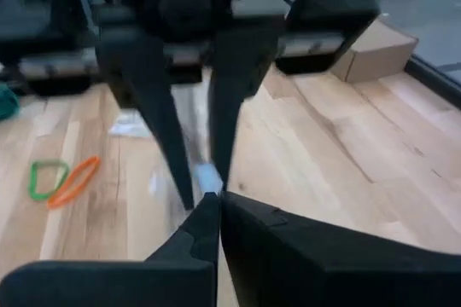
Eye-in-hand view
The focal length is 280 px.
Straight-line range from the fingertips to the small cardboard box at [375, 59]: 43.5 cm.
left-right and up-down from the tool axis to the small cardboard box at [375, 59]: Right 26.5 cm; up 4.6 cm.
